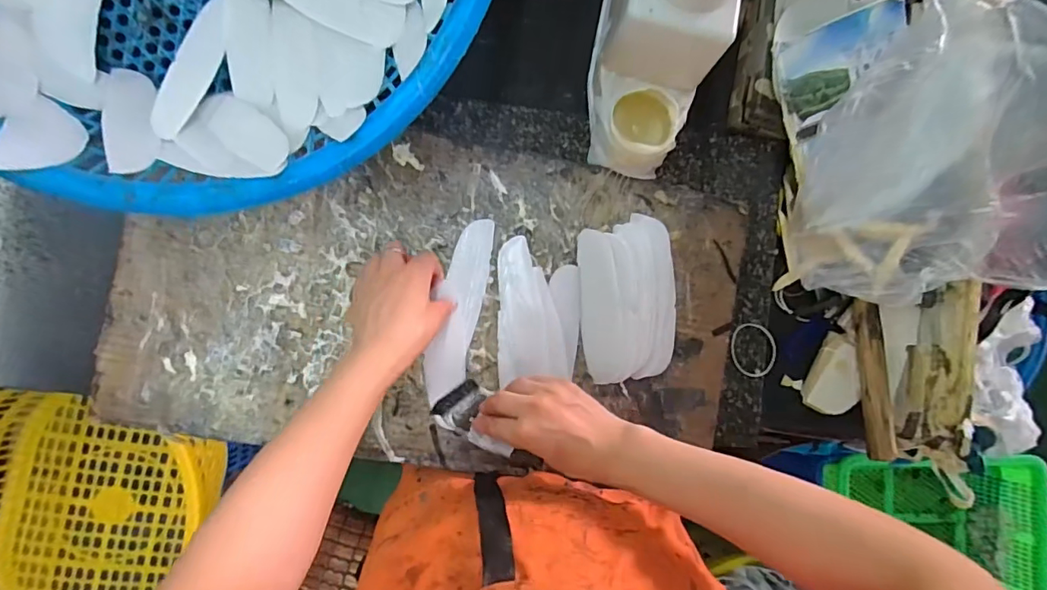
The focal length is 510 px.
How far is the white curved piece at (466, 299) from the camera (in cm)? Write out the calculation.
Edge pixels: (474, 220), (432, 406)
Actual size ~ 19.2 cm
Size in the image = sqrt((474 - 432)**2 + (406 - 220)**2) = 191 px
Depth = focal length * actual size / size in the image = 510 * 19.2 / 191 = 51.3 cm
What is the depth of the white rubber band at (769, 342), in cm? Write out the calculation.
Edge pixels: (752, 322), (752, 378)
Actual size ~ 6.3 cm
Size in the image = 378 - 322 = 56 px
Depth = focal length * actual size / size in the image = 510 * 6.3 / 56 = 57.4 cm
